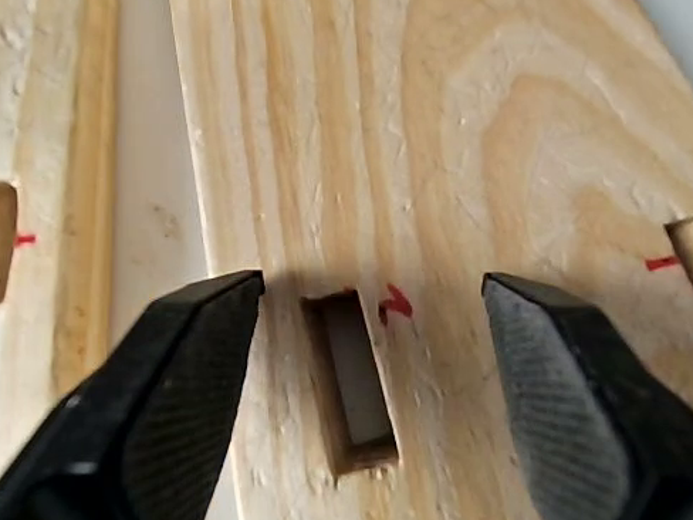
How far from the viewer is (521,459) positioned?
72mm

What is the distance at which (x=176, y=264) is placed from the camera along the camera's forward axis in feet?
0.418

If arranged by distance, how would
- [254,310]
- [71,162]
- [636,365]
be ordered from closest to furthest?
[636,365]
[254,310]
[71,162]

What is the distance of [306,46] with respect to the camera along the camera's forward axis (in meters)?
0.132

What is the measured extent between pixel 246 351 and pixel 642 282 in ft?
0.308

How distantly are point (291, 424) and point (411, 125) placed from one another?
0.275ft

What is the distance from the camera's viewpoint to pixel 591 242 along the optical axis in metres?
0.105

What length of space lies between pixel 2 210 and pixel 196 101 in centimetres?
5.7

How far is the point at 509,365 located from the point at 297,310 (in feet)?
0.165

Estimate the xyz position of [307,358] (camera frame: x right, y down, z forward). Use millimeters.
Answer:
(-9, 23, 100)

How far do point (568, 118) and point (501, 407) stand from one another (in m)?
0.081

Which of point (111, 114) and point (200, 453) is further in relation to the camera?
point (111, 114)

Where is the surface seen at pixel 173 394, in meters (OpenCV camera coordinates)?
(-0.024, 0.019, 0.063)

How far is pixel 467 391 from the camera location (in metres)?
0.095

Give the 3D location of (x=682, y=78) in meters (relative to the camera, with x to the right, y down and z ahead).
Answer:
(0.098, -0.053, 0.121)

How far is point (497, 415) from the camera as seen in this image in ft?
0.304

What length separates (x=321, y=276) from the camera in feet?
0.351

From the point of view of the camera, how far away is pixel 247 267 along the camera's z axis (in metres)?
0.110

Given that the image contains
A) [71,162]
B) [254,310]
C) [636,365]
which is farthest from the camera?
[71,162]

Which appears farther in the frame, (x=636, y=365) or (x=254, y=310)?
(x=254, y=310)

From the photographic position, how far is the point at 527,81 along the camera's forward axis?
124mm

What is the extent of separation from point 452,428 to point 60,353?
8.9cm
